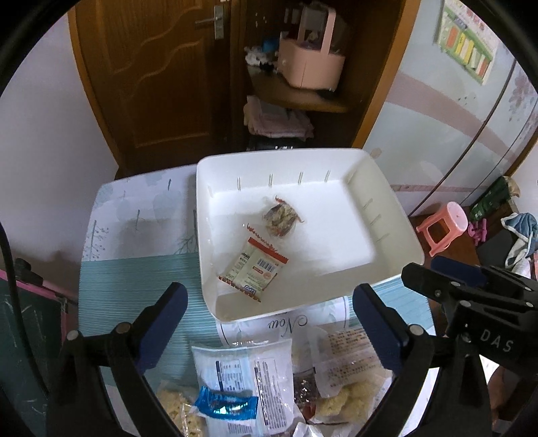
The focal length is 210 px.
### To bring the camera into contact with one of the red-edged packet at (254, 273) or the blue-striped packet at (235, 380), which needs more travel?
The red-edged packet

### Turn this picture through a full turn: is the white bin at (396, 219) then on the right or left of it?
Right

